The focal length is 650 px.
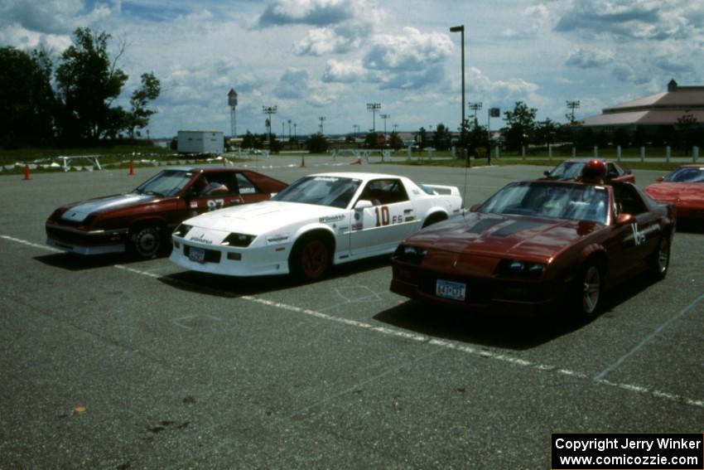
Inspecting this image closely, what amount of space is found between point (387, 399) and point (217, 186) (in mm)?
6203

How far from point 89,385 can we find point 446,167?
32911 mm

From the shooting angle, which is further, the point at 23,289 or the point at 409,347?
the point at 23,289

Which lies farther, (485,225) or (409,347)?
(485,225)

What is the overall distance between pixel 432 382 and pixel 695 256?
22.0 ft

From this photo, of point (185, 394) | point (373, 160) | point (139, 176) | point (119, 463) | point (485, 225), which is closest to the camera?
point (119, 463)

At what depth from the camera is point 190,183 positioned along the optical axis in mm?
9547

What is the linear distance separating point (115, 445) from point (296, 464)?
1030 millimetres

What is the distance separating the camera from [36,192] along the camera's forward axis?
19.8m

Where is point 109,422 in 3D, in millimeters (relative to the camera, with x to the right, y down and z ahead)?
(-1434, 1108, 3822)

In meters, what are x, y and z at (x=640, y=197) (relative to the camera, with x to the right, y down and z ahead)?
(3.37, -0.44, 7.55)

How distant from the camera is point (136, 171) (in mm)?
32375

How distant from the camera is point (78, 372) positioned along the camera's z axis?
184 inches

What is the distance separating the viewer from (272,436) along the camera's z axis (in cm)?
362

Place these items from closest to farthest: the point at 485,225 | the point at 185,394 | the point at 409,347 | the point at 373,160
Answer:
1. the point at 185,394
2. the point at 409,347
3. the point at 485,225
4. the point at 373,160

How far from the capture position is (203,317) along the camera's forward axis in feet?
20.2

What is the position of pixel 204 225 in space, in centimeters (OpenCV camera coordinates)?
(-172, -11, 753)

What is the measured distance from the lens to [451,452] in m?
3.43

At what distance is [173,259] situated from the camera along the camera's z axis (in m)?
7.66

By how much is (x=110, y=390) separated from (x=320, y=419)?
1.50m

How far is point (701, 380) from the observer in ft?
14.8

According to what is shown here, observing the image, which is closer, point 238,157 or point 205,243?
point 205,243

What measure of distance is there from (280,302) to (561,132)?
63123 millimetres
